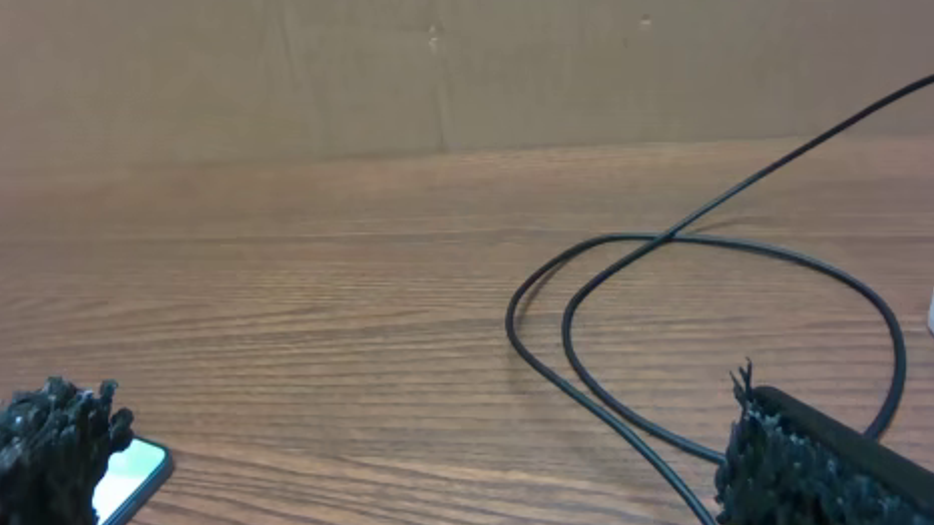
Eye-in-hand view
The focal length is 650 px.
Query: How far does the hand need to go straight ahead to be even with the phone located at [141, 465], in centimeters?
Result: 16.9
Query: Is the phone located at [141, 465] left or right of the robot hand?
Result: left
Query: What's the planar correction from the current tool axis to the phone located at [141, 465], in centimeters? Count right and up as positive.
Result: -14.7, -20.1
